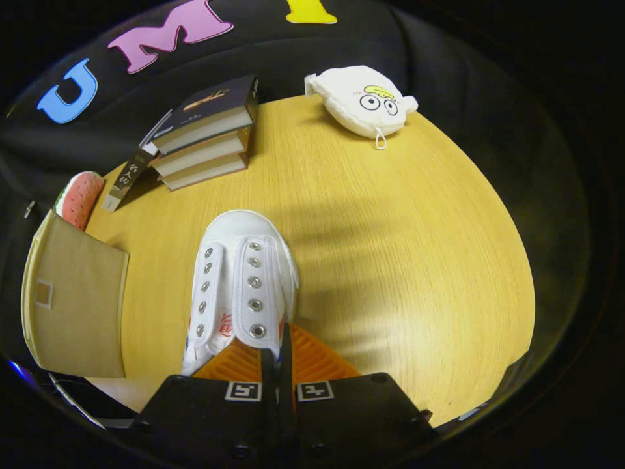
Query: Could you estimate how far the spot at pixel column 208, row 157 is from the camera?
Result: 28.4 centimeters.
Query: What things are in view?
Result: Sneaker, books, white pouch, tan bag, watermelon-patterned item, table, colored letters, gripper.
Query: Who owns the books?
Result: Can't tell from the photo.
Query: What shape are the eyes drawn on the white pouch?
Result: The eyes drawn on the pouch are round.
